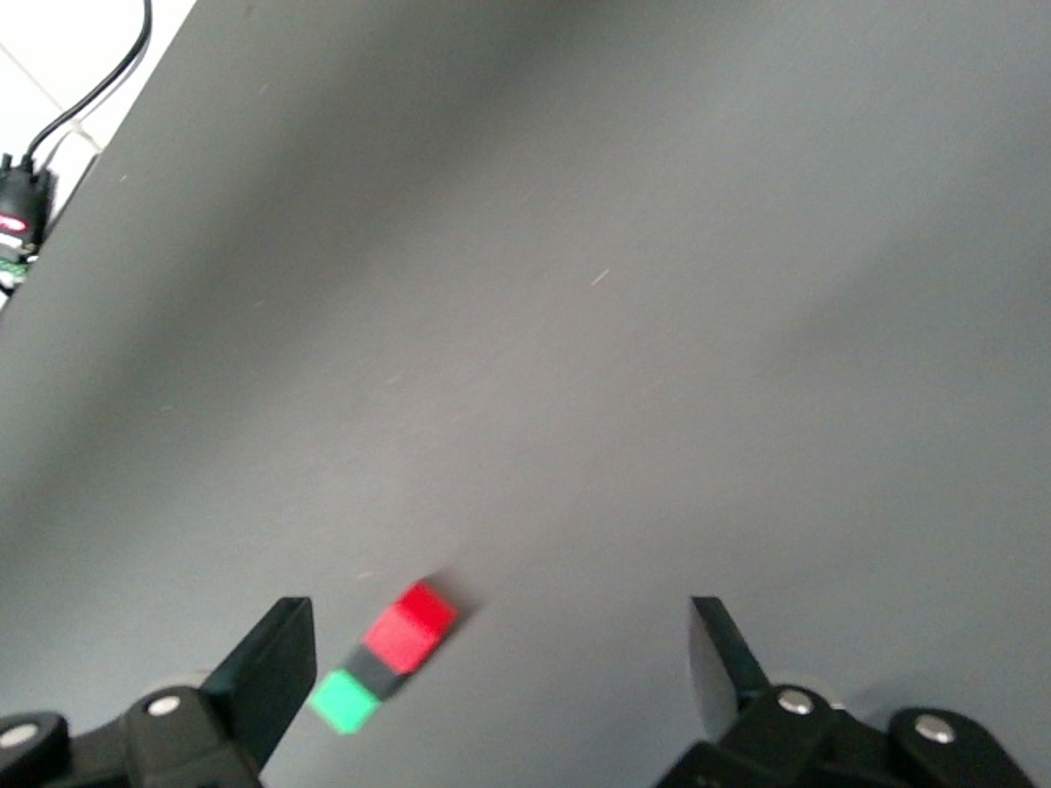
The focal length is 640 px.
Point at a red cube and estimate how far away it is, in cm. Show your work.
Position in the image: (414, 624)
Endpoints: (383, 659), (439, 597)
Apparent size = √((439 − 383)² + (659 − 597)²) = 84 px
Real size ≈ 5.2 cm
Distance from the camera = focal length × real size / apparent size = 640 × 5.2 / 84 = 39.6 cm
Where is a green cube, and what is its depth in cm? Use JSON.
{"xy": [340, 701], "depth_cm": 38.9}
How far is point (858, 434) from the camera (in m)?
0.34
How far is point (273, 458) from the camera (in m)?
0.44
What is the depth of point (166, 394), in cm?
44.7
